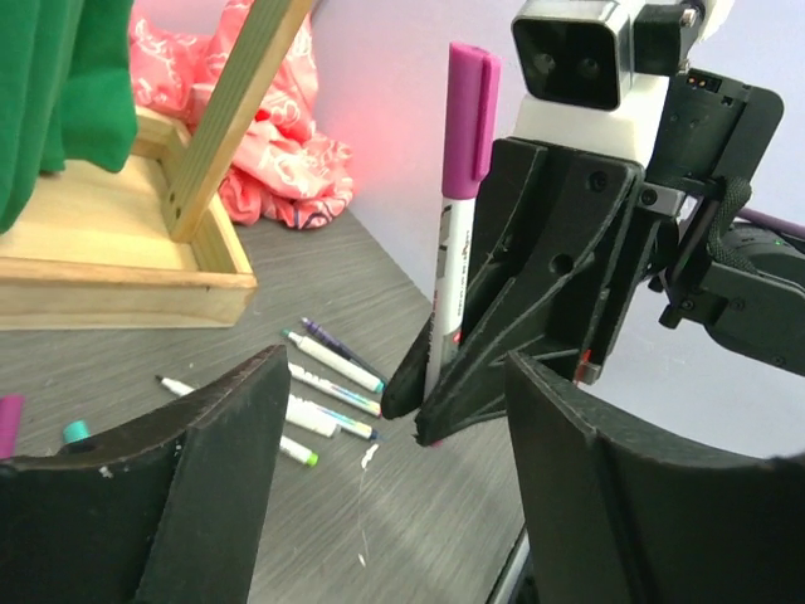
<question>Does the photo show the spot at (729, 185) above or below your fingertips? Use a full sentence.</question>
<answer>In the photo, the spot at (729, 185) is above the fingertips.</answer>
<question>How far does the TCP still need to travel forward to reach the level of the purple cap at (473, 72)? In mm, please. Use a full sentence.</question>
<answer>In the pointing direction, the distance still to close between the jaws and the purple cap at (473, 72) is 47 millimeters.</answer>
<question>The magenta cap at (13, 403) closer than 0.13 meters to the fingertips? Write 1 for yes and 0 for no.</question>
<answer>0</answer>
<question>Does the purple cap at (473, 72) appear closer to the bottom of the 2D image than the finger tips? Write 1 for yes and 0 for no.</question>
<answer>0.</answer>
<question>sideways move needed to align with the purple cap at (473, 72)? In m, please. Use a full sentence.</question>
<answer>The horizontal offset in the image from the tool tip to the purple cap at (473, 72) is 0.021 meters right.</answer>
